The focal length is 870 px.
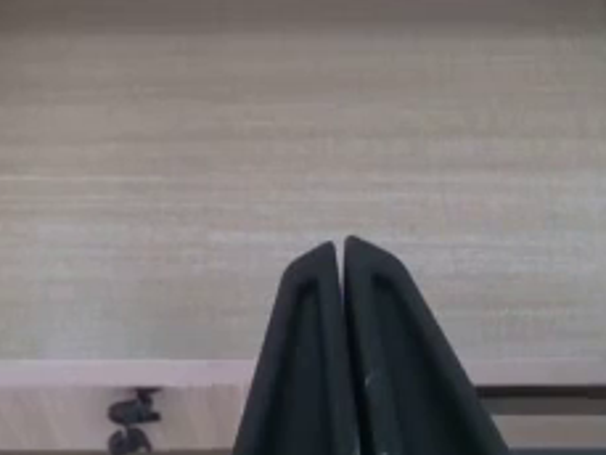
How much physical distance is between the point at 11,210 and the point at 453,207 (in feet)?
0.853

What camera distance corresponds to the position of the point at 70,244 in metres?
0.492

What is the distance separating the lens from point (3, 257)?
484 millimetres

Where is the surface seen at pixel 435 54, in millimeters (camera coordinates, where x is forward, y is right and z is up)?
(615, 89, 116)

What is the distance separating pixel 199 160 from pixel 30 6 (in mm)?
194

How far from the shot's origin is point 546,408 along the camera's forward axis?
532mm

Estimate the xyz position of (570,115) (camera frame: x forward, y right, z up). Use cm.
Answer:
(58.5, 17.2, 7.1)

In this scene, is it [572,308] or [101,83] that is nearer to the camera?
[572,308]

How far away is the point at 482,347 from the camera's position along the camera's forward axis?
1.512 ft

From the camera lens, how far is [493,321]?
0.472 metres

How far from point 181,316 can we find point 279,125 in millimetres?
156

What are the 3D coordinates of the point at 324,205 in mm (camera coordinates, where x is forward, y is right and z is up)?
(521, 11, 12)

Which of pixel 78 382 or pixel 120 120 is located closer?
pixel 78 382

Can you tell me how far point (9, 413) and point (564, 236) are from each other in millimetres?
350

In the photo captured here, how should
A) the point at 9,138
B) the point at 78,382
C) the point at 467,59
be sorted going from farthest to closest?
the point at 467,59, the point at 9,138, the point at 78,382

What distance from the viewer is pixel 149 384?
46.2 centimetres

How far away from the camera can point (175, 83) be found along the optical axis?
1.911ft

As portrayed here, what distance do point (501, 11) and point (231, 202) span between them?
0.264 m

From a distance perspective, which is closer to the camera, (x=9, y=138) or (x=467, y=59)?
(x=9, y=138)

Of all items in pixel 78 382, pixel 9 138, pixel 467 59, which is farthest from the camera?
pixel 467 59

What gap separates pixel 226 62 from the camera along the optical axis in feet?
1.959

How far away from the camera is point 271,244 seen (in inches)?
19.64

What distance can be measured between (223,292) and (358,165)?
0.125m
